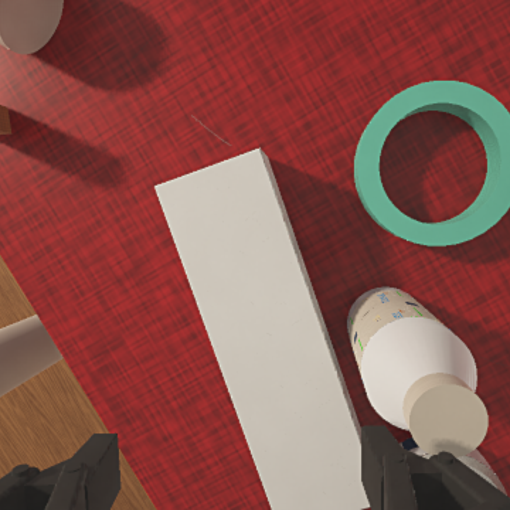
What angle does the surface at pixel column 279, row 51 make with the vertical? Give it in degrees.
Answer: 90°
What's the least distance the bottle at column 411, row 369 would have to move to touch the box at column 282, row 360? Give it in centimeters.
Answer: 1.3 cm
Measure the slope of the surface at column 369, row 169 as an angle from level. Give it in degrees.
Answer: 0°
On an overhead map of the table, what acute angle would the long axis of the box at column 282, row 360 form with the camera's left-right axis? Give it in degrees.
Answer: 71°
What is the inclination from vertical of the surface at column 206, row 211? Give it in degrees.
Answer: 90°
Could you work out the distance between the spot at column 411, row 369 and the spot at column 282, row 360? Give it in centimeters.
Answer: 10.1 cm
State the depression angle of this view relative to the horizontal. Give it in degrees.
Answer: 81°
